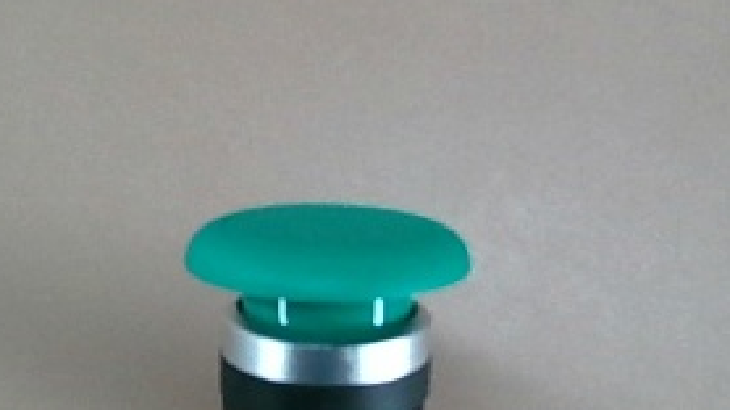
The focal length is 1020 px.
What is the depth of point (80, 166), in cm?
36.4
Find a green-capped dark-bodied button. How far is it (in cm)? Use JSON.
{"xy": [321, 269], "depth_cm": 14.0}
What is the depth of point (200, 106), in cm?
36.3
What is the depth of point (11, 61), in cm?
36.7
